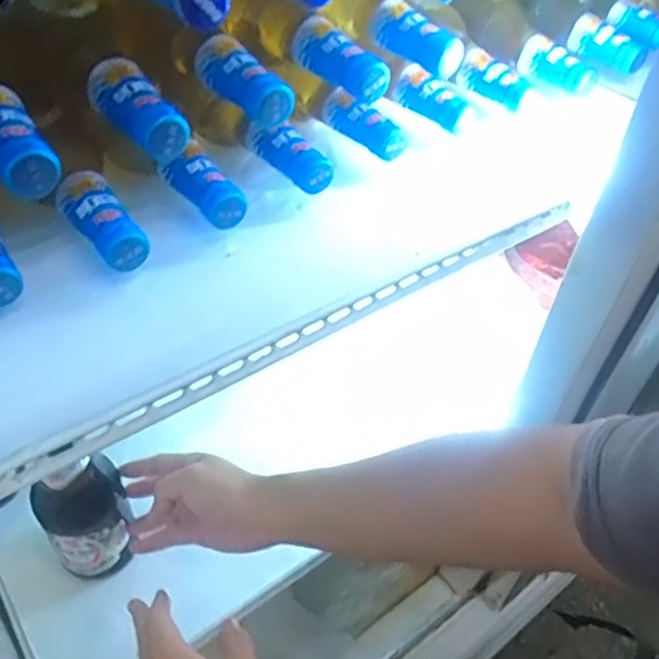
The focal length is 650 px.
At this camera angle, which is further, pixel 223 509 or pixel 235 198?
pixel 223 509

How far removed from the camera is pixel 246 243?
1.489ft

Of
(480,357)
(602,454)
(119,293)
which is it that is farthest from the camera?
(480,357)

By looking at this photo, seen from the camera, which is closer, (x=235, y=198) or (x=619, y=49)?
(x=235, y=198)

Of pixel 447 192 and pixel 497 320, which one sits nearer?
pixel 447 192

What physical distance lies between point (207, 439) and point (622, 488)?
2.360 ft

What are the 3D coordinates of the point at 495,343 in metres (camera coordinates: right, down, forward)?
(0.236, 0.020, 0.923)

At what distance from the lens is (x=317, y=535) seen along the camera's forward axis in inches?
18.96

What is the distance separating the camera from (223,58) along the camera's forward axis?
1.333ft

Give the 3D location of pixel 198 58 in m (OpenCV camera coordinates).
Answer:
(-0.084, -0.174, 0.415)

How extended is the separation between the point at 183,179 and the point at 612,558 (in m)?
0.344

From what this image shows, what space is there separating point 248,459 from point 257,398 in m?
0.091

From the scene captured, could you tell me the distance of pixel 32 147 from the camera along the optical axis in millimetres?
326

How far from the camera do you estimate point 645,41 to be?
61.7 centimetres

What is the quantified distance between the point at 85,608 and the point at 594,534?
0.490 metres

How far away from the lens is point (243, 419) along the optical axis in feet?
3.151

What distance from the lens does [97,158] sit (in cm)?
45.0

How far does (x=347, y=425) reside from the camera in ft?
3.285

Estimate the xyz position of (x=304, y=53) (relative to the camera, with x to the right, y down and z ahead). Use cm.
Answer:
(-1.7, -18.9, 44.3)

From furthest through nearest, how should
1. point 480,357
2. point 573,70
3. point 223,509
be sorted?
point 480,357 > point 573,70 > point 223,509

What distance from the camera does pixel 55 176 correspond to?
335 millimetres

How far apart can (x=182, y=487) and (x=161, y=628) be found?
0.108m

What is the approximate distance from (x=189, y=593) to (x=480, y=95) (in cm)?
54.1
